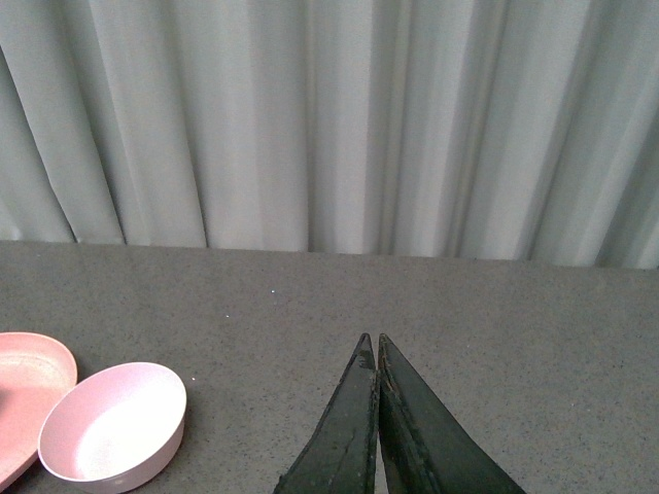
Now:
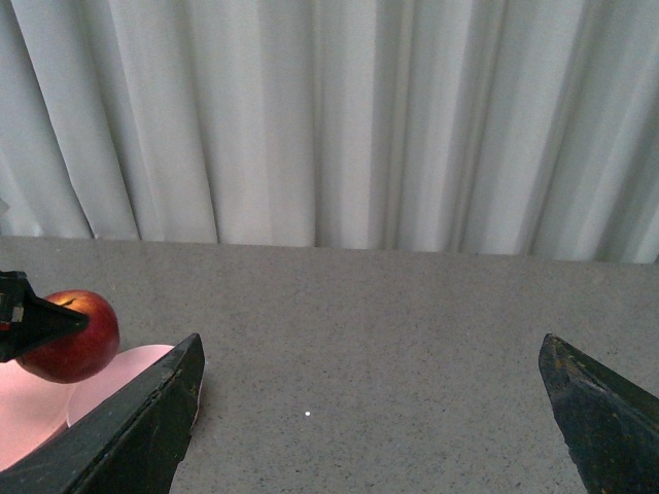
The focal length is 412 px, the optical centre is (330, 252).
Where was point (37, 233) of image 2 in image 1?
[16, 237]
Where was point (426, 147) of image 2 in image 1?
[424, 149]
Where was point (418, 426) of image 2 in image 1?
hidden
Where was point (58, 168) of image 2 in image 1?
[36, 169]
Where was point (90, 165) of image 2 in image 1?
[70, 166]
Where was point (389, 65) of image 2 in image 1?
[386, 62]
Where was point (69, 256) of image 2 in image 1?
[50, 262]
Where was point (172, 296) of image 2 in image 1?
[157, 306]
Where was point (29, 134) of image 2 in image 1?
[4, 133]
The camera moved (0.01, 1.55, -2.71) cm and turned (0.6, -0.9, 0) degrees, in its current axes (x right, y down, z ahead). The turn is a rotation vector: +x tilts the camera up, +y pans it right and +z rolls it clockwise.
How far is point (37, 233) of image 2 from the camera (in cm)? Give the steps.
Same point in image 1: (16, 237)
Lens distortion: small
Corrected for the turn = (16, 237) rotated by (-0.6, 0.9, 0) degrees = (26, 241)
Parallax in x = 26 - 37 = -11 px
Pixels from centre = 26 - 330 = -304 px
Depth = (focal length · move right - pixels from centre · move ahead) / parallax = (412 · 0.01 - (-304) · (-2.71)) / (-11) = (4.12 - 823.84) / (-11) = -819.72 / (-11) = 74.5 cm
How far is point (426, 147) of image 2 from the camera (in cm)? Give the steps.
Same point in image 1: (424, 149)
Lens distortion: small
Corrected for the turn = (424, 149) rotated by (-0.6, 0.9, 0) degrees = (431, 153)
Parallax in y = 153 - 147 = 6 px, too small to triangulate
Depth by eye ≈ 65.4 cm
